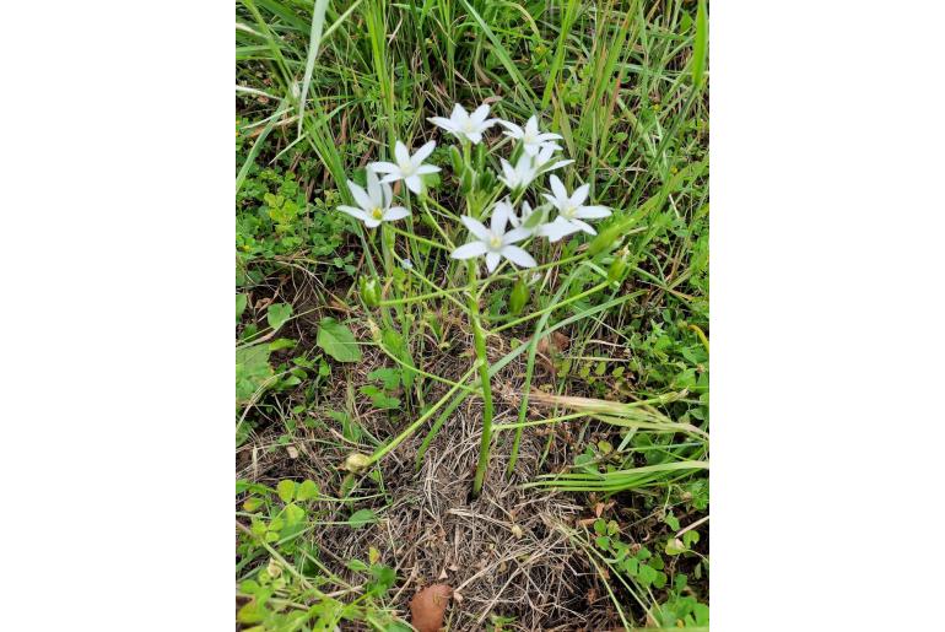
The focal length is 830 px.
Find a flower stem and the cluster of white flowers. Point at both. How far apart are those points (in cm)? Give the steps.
Flower stem: at (484, 383), depth ~ 36.7 cm
Cluster of white flowers: at (503, 208), depth ~ 33.3 cm
Difference across the image ~ 7.3 cm
Depth difference = 36.7 - 33.3 = 3.4 cm
Distance = sqrt(difference across the image**2 + depth difference**2) = sqrt(7.3**2 + 3.4**2) = 8.1 cm
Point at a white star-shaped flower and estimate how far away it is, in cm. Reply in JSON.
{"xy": [495, 241], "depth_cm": 33.6}
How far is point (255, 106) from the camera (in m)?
0.426
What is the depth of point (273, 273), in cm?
42.2
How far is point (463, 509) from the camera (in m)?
0.404
